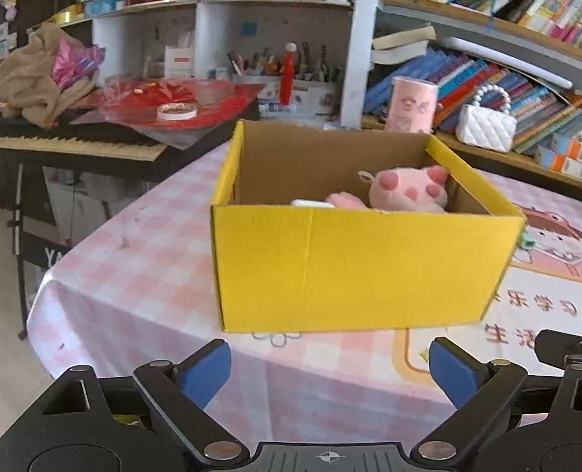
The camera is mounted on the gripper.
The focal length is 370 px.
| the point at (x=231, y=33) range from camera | 95.9 cm |
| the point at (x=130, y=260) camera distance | 37.5 cm |
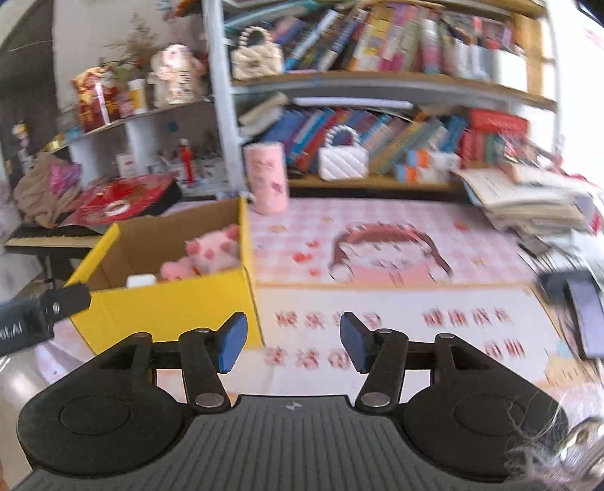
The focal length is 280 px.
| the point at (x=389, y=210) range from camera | 65.0 cm |
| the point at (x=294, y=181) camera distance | 76.6 cm |
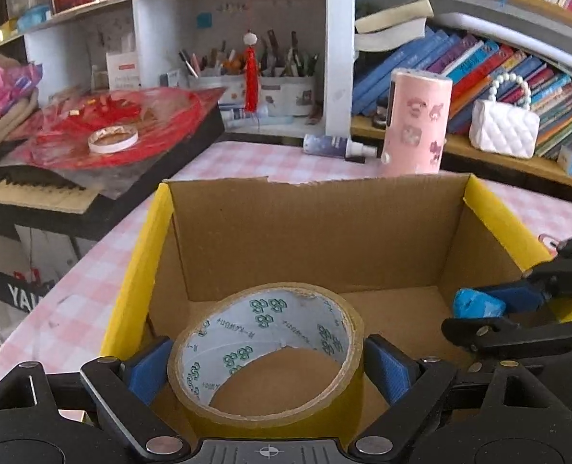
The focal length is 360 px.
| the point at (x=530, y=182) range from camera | 53.9 cm |
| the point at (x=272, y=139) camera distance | 67.6 cm |
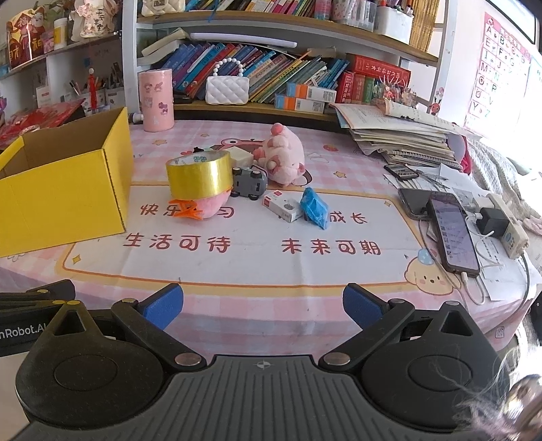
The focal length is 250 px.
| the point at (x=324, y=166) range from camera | 51.0 cm |
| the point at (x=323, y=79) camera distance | 69.0 cm |
